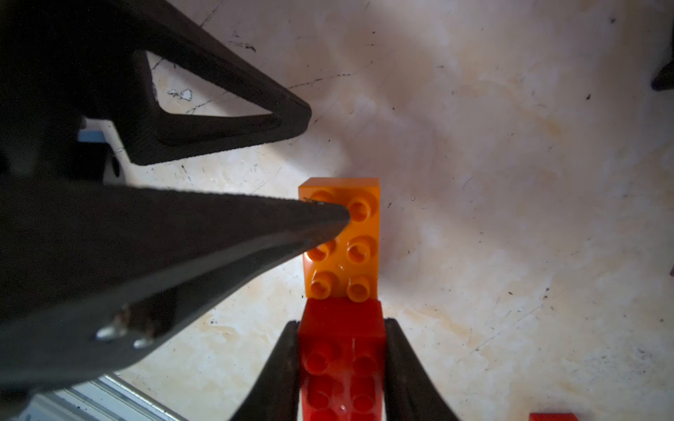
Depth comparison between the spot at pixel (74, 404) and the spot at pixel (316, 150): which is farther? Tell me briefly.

The spot at pixel (74, 404) lies farther out.

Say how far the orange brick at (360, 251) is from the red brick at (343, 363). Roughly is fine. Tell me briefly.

It's about 4cm.

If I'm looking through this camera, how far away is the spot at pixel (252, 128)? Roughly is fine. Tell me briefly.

Its depth is about 11cm.

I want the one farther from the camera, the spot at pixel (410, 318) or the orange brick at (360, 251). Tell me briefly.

I think the spot at pixel (410, 318).

